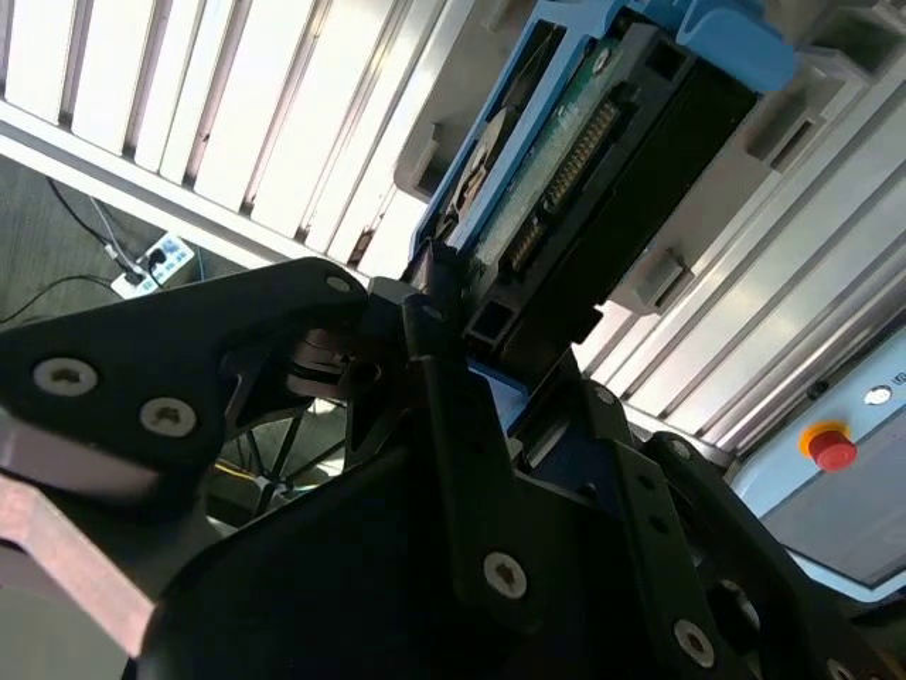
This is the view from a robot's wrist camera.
1. Ignore everything else; how wide is the red button? (in inches) No need to be exact.
1
2. Guess how far the red button is from the lens. (in inches) No need to be exact.
16
